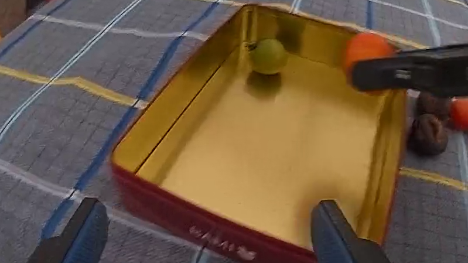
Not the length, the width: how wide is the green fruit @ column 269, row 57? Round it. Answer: 4 cm
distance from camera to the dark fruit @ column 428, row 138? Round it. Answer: 27 cm
